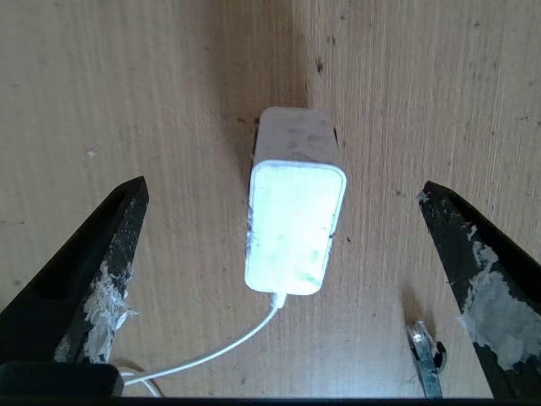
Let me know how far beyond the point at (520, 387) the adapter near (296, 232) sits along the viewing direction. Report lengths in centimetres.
3.6
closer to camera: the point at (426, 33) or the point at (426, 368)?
point at (426, 33)
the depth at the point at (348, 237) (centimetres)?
17.8
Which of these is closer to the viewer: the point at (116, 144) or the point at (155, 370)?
point at (116, 144)
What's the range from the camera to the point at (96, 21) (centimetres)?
15.1
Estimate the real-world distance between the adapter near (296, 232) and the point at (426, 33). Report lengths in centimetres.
10.5
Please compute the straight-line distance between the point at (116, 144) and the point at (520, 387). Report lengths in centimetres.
16.4
